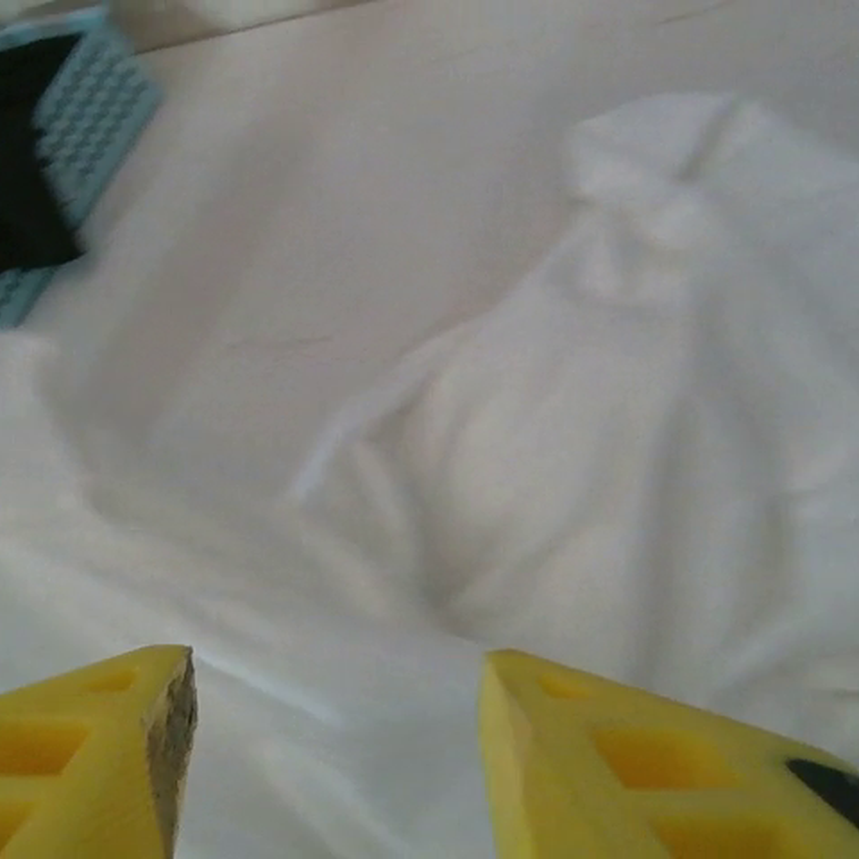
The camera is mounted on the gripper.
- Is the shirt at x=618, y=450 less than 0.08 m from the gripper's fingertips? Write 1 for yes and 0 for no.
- 0
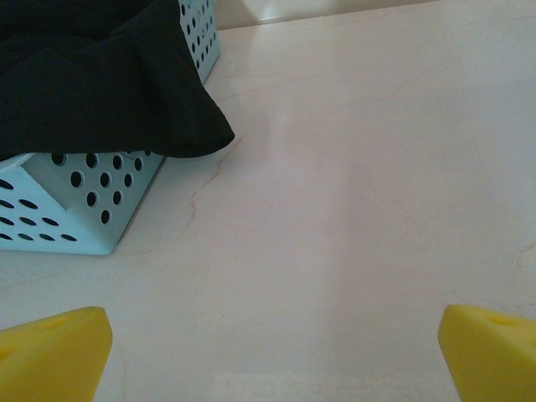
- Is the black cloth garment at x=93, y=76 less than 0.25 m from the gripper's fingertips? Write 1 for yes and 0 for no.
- 1
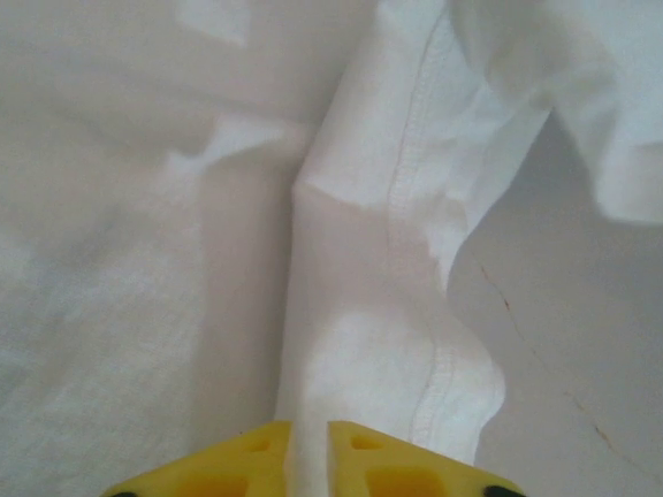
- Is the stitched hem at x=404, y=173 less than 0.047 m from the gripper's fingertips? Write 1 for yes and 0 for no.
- 0
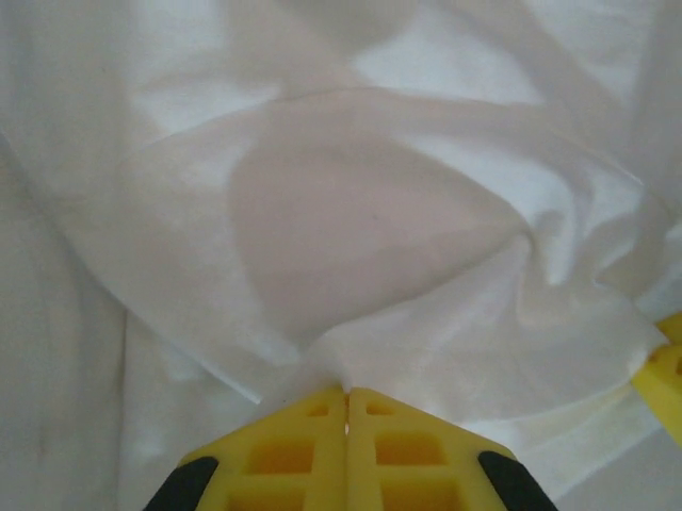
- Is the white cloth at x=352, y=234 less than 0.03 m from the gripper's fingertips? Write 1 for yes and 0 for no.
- 0
